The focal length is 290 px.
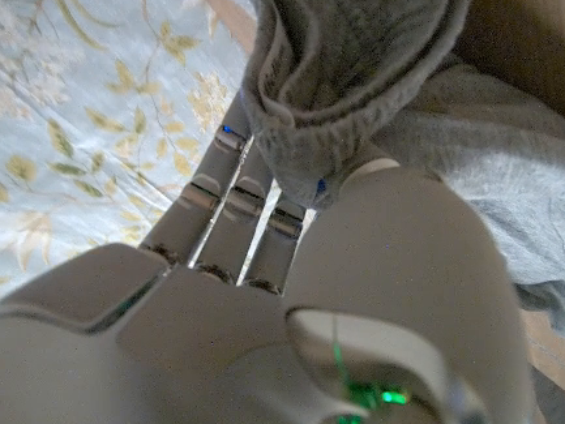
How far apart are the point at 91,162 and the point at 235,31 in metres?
0.275

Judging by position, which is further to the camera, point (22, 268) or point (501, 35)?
point (22, 268)

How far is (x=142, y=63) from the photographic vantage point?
1.349 feet

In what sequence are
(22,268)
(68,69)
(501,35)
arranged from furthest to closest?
(22,268) → (68,69) → (501,35)

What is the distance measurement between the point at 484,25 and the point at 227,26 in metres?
0.386

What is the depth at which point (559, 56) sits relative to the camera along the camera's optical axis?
11.8cm

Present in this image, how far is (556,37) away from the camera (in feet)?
0.373

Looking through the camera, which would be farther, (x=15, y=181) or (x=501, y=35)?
(x=15, y=181)

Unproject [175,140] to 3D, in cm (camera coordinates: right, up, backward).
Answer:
(-17.2, 10.6, -46.6)

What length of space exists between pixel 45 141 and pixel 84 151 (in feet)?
0.149

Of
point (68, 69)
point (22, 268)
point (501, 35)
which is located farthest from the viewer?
point (22, 268)

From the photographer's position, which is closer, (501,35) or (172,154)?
(501,35)

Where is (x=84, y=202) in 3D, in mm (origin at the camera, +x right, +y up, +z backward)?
(-305, 13, -446)

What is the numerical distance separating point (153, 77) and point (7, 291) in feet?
1.244

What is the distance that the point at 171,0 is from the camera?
0.399 meters

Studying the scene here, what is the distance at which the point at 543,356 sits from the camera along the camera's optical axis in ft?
1.625

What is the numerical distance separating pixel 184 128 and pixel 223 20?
0.512 ft

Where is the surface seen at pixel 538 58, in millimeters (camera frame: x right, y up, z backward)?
(108, 60, -124)

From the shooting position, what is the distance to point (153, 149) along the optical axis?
1.501ft

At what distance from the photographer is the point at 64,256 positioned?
46.1 cm

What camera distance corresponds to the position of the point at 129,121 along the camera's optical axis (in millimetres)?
431

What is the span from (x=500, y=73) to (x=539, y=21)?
2.8 centimetres

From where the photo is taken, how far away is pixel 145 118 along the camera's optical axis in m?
0.437
